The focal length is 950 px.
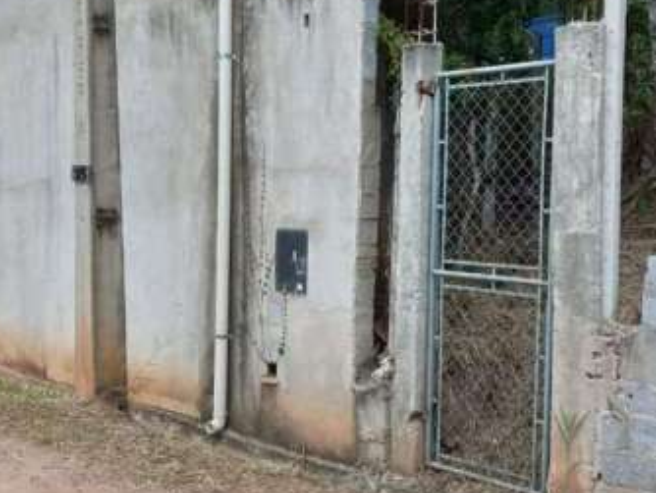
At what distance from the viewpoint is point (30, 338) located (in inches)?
325

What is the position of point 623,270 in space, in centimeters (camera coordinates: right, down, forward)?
(167, 13, 543)

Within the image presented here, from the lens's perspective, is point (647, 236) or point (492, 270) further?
point (647, 236)

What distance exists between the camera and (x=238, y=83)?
6.01 meters

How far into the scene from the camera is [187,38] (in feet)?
21.1

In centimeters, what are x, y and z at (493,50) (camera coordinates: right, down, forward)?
(145, -172, 835)

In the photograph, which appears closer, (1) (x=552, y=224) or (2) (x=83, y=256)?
(1) (x=552, y=224)

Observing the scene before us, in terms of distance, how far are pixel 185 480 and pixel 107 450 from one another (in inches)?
30.9

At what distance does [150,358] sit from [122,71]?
7.07 feet

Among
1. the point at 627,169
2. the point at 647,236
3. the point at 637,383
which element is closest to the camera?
the point at 637,383

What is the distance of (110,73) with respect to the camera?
686 cm

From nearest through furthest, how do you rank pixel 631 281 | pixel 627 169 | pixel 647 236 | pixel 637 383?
pixel 637 383
pixel 631 281
pixel 647 236
pixel 627 169

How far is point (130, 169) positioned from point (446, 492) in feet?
11.4

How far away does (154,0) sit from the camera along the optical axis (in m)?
6.80

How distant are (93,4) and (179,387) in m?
2.83

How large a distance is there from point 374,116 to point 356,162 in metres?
0.28

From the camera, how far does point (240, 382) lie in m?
6.00

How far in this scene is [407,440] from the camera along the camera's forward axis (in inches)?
201

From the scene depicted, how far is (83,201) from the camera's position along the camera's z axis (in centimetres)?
686

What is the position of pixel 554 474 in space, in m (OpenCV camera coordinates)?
(1.08, 1.09, 4.54)

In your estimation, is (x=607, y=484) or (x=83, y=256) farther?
(x=83, y=256)

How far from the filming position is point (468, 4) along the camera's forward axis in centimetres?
884

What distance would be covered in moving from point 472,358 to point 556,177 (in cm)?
122
